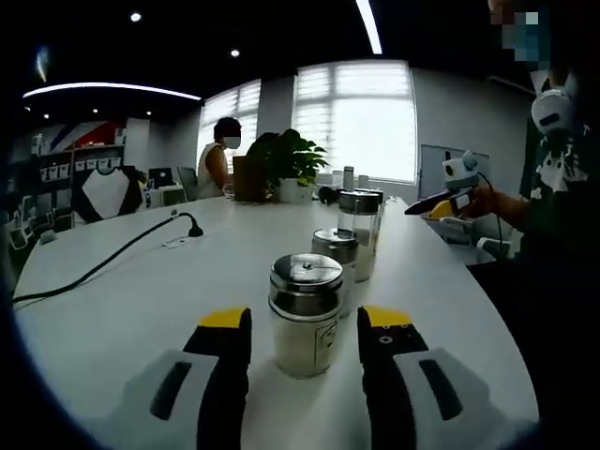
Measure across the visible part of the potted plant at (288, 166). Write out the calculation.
Real size ≈ 37.9 cm
Edge pixels: (253, 144), (314, 182)
Size in pixels = √((314 − 253)² + (182 − 144)²) = 72 px
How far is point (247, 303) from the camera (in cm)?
20.4
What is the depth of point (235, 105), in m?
2.96
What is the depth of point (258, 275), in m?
0.27
